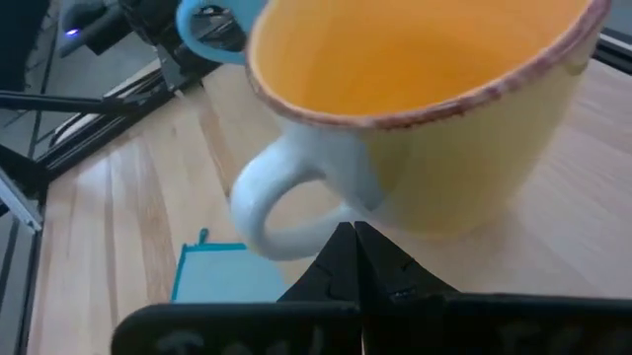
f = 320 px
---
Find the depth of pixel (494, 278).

132 mm

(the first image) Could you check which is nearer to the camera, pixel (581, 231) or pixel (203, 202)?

Pixel (581, 231)

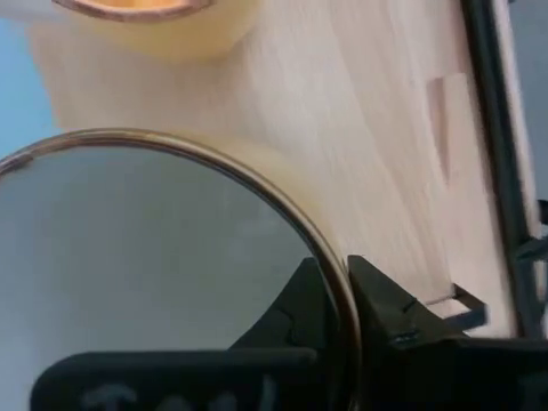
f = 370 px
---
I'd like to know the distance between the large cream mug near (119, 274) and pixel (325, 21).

167 mm

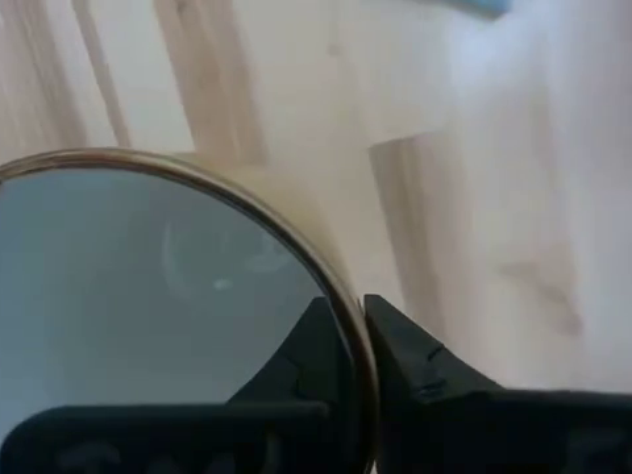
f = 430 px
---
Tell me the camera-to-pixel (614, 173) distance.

205 mm

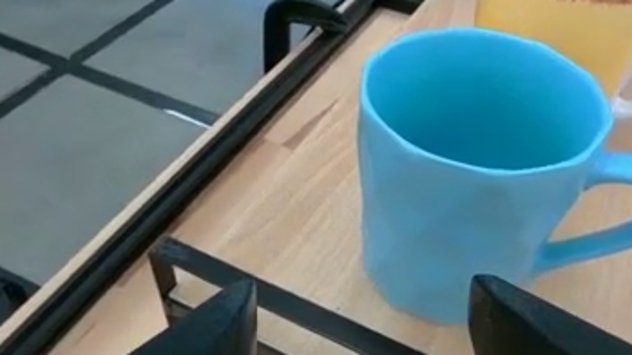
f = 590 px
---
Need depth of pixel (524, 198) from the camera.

187 mm

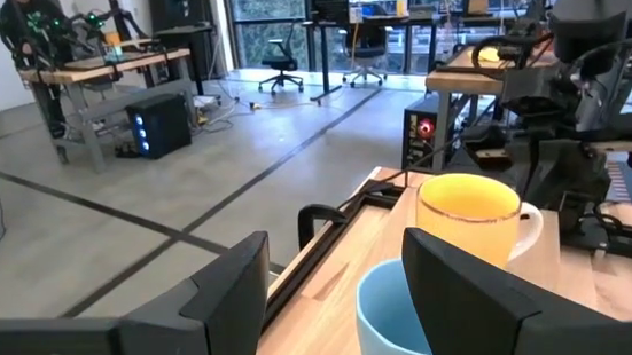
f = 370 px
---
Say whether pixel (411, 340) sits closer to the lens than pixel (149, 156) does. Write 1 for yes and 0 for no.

1

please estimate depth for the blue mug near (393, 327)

269 mm

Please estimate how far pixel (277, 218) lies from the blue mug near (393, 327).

2092 mm

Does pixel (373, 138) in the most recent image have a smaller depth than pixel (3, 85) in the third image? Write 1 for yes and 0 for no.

0

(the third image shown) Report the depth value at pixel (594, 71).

197 mm

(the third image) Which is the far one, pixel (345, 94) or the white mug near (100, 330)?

Pixel (345, 94)

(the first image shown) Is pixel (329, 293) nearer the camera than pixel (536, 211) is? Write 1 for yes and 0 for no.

1

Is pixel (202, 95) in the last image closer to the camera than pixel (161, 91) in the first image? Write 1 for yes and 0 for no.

0

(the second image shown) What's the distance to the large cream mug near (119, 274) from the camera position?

124 mm

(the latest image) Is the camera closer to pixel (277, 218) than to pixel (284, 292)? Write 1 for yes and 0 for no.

0

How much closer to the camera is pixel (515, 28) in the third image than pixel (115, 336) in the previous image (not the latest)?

208 mm

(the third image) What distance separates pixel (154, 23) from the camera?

219 mm

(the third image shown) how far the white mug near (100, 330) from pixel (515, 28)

210 mm

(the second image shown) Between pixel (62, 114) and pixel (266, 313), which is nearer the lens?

Pixel (266, 313)

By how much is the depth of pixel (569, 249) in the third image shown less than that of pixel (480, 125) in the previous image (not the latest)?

34 mm

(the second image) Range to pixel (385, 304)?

73 mm

